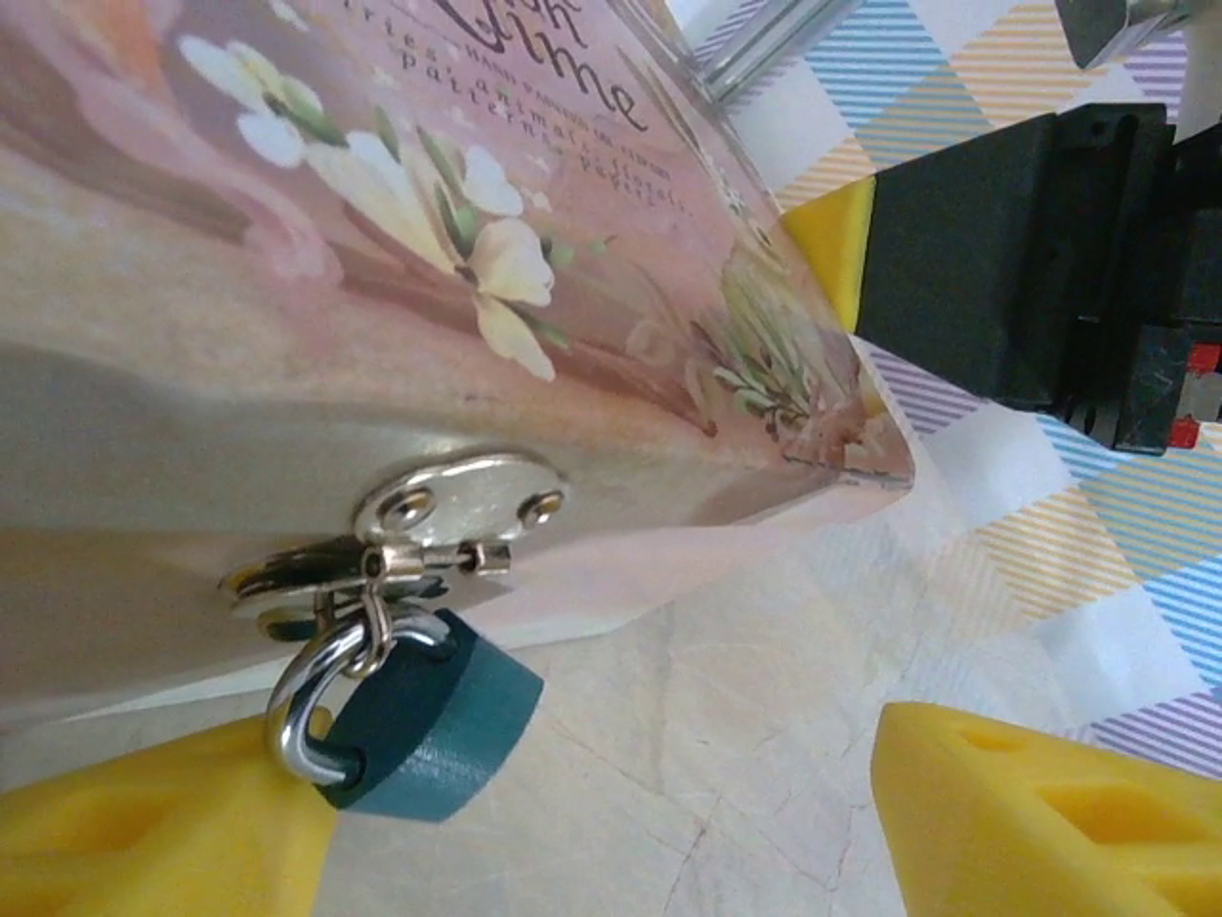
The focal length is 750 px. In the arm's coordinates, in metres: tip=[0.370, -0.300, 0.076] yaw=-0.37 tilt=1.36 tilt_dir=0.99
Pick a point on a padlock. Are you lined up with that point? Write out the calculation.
Padlock: pixel (426, 730)
Where the gripper would land, going straight down: (358, 857)
Error right in the image ≈ -0.026 m (as if seen from straight overhead; perspective puts the point's pixel right of the landing spot)
Error up in the image ≈ -0.008 m (as if seen from straight overhead; perspective puts the point's pixel above the landing spot)
Image right, in the arm's axes = (cos(yaw), sin(yaw)) = (cos(-0.37), sin(-0.37)) = (0.932, -0.362)
Image up, in the arm's axes = (-sin(yaw), cos(yaw)) = (0.362, 0.932)
Move = error right * image right + error up * image up = -0.026 * (0.932, -0.362) + (-0.008) * (0.362, 0.932) = (-0.027, 0.002) m
Target = tip + move = (0.370, -0.300) + (-0.027, 0.002) = (0.343, -0.298) m
Distance to move = sqrt((-0.027)^2 + 0.002^2) = 0.027 m
Lined up (within 0.02 m)? 0.027 >= 0.02, so no
